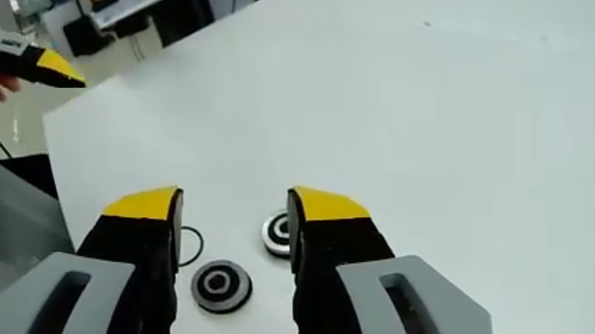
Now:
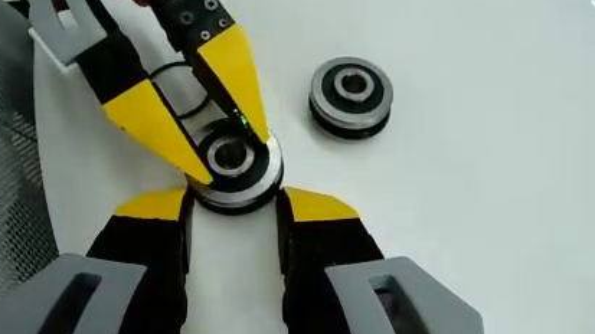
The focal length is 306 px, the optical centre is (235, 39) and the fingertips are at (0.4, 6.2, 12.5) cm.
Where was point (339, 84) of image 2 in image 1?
[278, 230]
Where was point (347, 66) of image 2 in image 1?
[285, 215]
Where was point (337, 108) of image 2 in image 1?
[280, 245]
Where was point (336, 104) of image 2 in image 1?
[278, 242]
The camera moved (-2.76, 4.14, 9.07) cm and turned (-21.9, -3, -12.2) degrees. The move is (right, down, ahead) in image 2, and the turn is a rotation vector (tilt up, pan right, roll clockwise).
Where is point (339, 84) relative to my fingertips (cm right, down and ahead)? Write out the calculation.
Same point in image 1: (278, 230)
Lens distortion: significant, but it mostly cancels in the depth
Without the rotation = (278, 230) rotated by (21.9, 3, 12.2) degrees = (263, 100)
Shift in x = 263 - 339 = -76 px
Pixels from centre = 263 - 235 = 28 px
Depth = (focal length * move right - pixels from centre * move ahead) / shift = (306 * (-2.76) - 28 * 9.07) / (-76) = (-844.56 - 253.96) / (-76) = -1098.52 / (-76) = 14.5 cm
Right of the camera ~ 5.1 cm
Down from the camera ~ 2.2 cm
From the fingertips = (right, down, depth) - fingertips = (5.1, 2.2, 14.5) - (0.4, 6.2, 12.5) = (4.7, -4.0, 2.0) cm
Would closing now pinch that exact spot? no
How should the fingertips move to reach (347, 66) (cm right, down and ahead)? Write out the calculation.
Same point in image 1: (285, 215)
Lens distortion: significant, but it mostly cancels in the depth
Without the rotation = (285, 215) rotated by (21.9, 3, 12.2) degrees = (272, 90)
Shift in x = 272 - 347 = -75 px
Pixels from centre = 272 - 235 = 37 px
Depth = (focal length * move right - pixels from centre * move ahead) / shift = (306 * (-2.76) - 37 * 9.07) / (-75) = (-844.56 - 335.59) / (-75) = -1180.15 / (-75) = 15.7 cm
Right of the camera ~ 6.1 cm
Down from the camera ~ 1.5 cm
From the fingertips = (right, down, depth) - fingertips = (6.1, 1.5, 15.7) - (0.4, 6.2, 12.5) = (5.7, -4.7, 3.2) cm
Would closing now pinch that exact spot? no
